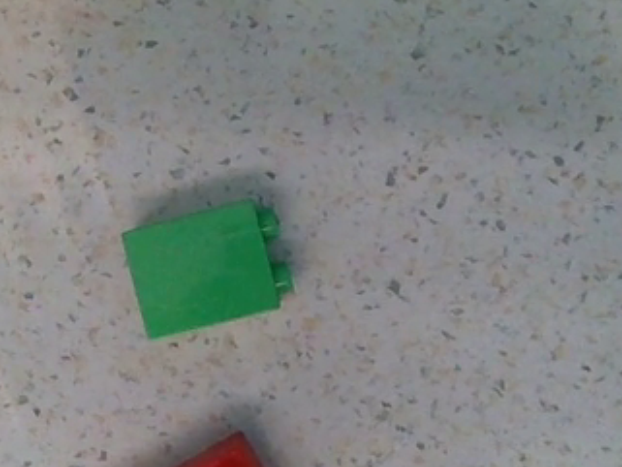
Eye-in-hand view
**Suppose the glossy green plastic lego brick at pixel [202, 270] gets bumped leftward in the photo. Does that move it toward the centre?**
no

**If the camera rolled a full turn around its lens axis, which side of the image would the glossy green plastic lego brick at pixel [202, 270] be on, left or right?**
left

